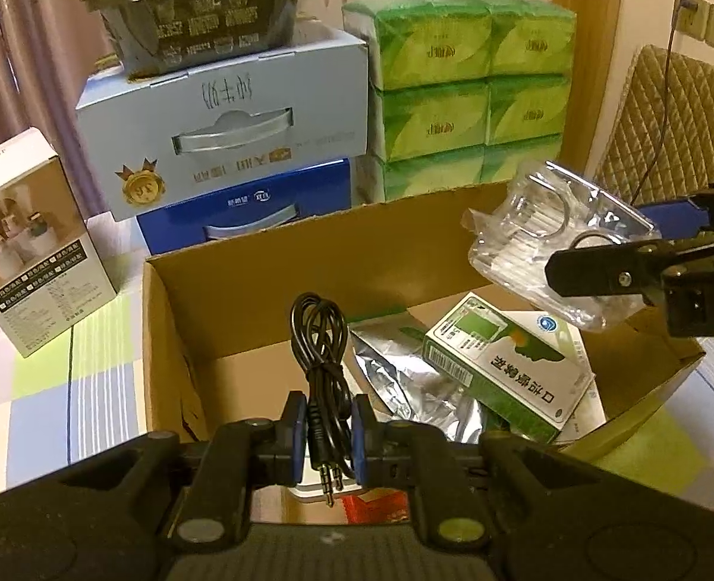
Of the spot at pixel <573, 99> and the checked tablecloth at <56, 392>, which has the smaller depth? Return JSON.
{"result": "checked tablecloth at <56, 392>"}

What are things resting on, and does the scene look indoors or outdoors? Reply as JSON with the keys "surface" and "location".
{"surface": "multicoloured checked cloth", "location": "indoors"}

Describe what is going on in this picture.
A gripper at the bottom holds a coiled black cable over an open box, while another gripper on the right holds a clear plastic bag with white items in it. The box already has a few things in it, including a green and white carton and a shiny silver packet. Behind it are a light blue box with a handle, a darker blue one and a stack of green packs.

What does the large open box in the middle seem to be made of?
Brown cardboard

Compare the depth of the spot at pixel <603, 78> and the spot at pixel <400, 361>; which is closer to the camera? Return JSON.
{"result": "spot at pixel <400, 361>"}

